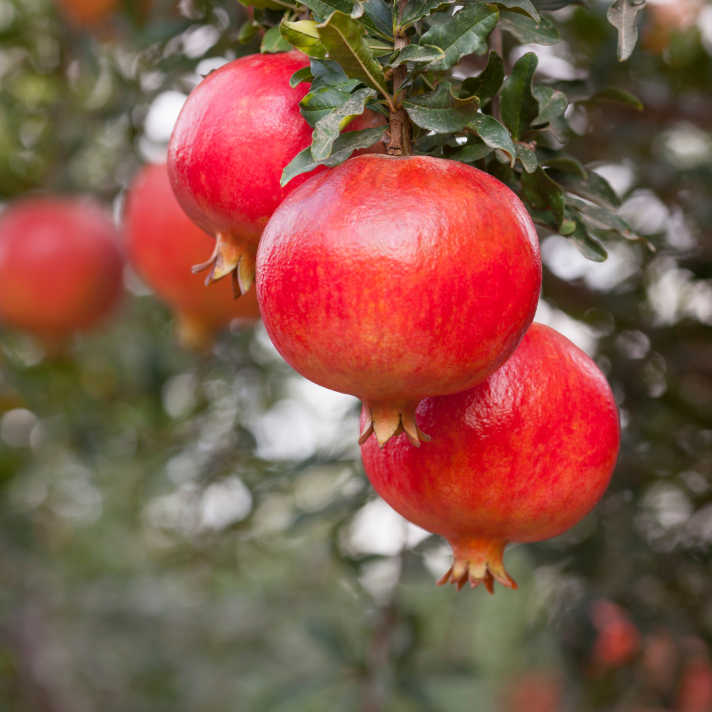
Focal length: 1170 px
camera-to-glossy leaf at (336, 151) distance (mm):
384
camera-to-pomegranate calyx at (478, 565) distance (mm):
436
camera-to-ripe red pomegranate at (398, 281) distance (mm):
357
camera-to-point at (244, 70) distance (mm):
432
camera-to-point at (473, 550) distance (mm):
438
